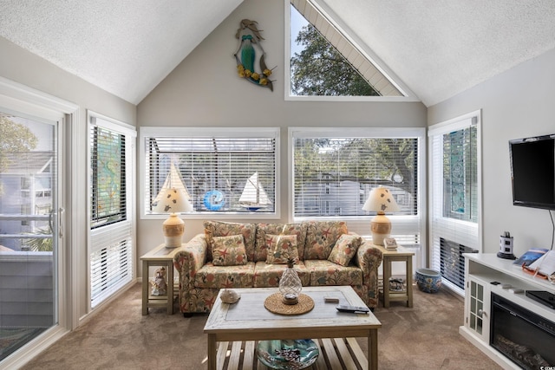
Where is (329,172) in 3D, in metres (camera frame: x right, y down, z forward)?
(0.71, -0.17, 4.01)

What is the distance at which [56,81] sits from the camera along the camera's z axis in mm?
2516

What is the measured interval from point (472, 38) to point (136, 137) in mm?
3926

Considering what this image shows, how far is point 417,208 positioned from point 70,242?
13.5 feet

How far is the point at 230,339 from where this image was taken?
186 cm

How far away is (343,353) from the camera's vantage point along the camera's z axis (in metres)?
2.17

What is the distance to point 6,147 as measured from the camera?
83.4 inches

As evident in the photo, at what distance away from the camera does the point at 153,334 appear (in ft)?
8.55

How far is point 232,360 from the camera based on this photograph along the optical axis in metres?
2.12

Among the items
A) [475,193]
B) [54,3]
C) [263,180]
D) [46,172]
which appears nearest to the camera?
[54,3]

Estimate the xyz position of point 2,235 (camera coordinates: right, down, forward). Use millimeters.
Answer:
(-1969, 360, 2072)

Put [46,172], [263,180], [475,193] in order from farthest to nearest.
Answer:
[263,180], [475,193], [46,172]

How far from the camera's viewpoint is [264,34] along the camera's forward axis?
12.8 feet

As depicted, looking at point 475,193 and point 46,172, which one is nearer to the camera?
point 46,172

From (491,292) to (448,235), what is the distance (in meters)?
1.37

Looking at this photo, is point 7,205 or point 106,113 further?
point 106,113

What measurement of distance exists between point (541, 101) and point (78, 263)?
14.2 feet

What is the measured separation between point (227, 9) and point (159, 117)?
163 cm

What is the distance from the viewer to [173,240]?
333cm

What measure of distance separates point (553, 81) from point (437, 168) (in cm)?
168

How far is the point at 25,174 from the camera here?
89.7 inches

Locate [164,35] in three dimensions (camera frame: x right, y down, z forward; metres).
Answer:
(-1.23, -1.63, 3.15)
